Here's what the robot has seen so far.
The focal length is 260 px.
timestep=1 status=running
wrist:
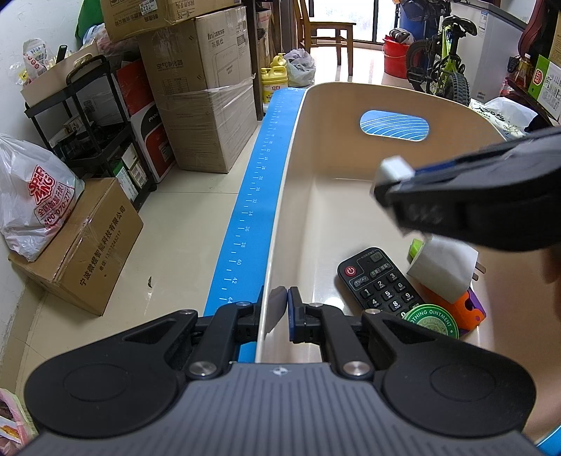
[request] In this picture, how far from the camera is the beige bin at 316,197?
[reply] 28.3 centimeters
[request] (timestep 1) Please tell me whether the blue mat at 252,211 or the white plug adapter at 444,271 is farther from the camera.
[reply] The blue mat
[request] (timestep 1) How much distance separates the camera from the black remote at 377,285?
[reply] 20.1 centimeters
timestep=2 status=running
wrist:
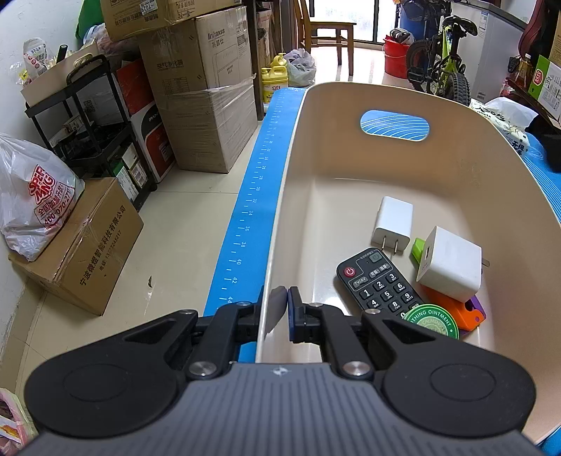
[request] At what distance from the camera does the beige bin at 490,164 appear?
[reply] 19.6 centimeters
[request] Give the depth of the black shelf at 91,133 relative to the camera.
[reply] 60.0 centimeters
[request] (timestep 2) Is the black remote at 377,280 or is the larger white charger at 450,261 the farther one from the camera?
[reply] The black remote
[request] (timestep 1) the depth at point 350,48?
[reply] 150.8 centimeters
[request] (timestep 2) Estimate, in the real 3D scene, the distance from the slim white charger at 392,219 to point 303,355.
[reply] 15.0 centimeters
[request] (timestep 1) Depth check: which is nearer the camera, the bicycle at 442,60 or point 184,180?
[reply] The bicycle at 442,60
